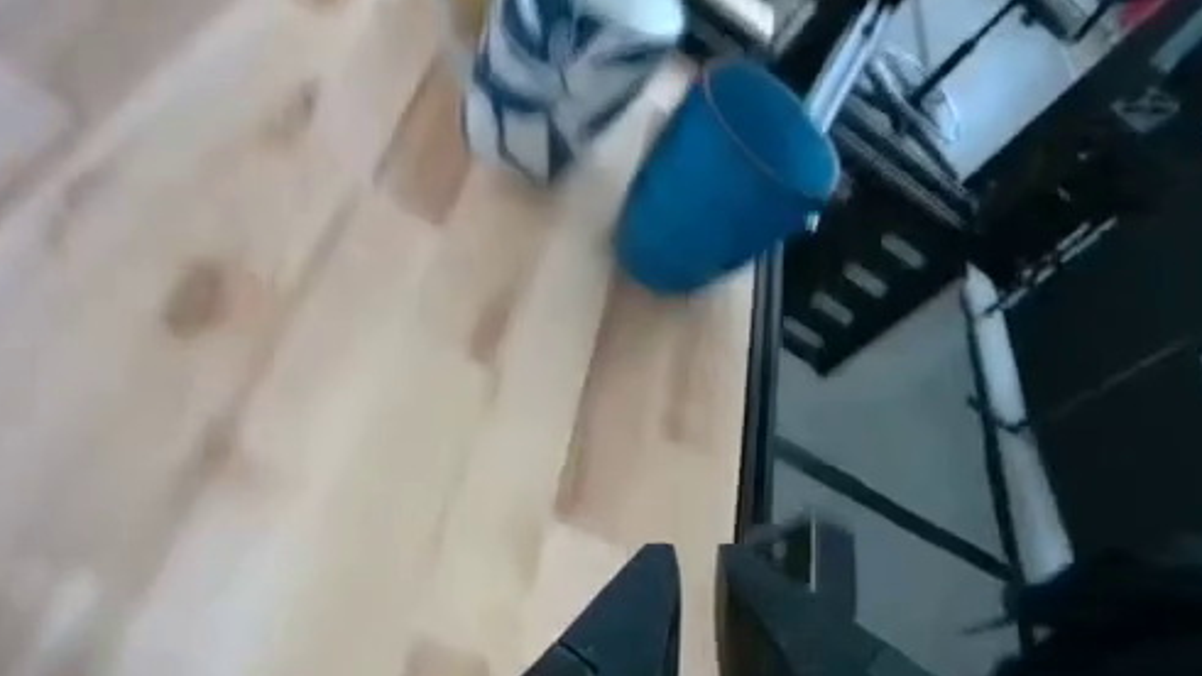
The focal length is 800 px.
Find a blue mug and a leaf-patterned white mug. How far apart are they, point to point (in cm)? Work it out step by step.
Blue mug: at (738, 175), depth ~ 36.7 cm
Leaf-patterned white mug: at (574, 47), depth ~ 35.3 cm
Gap in the image plane ~ 9.1 cm
Depth gap = 36.7 - 35.3 = 1.4 cm
Distance = sqrt(gap in the image plane**2 + depth gap**2) = sqrt(9.1**2 + 1.4**2) = 9.2 cm
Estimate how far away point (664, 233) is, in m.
0.409
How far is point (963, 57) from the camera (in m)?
3.203
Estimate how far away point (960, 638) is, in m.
1.890
